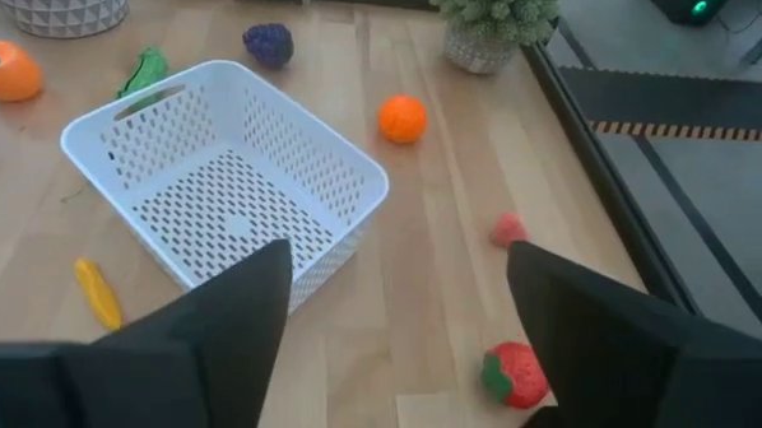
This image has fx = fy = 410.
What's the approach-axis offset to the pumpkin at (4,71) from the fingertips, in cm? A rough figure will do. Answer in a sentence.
Counting only the direction the gripper points, the pumpkin at (4,71) is ahead of the jaw tips by 29cm.
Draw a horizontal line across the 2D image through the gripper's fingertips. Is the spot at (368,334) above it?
No.
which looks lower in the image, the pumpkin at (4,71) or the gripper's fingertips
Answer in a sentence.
The gripper's fingertips are lower in the image.
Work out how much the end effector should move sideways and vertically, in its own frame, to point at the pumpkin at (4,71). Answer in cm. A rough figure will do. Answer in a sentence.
The in-plane displacement from the gripper axis to the pumpkin at (4,71) amounts to 33cm left and 3cm up.
